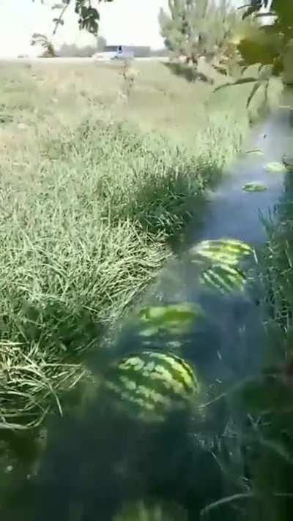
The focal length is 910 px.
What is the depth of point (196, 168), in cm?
354.6
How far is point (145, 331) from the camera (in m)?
3.11
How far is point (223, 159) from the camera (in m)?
3.52
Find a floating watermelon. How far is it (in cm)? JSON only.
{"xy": [152, 384], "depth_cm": 288.7}
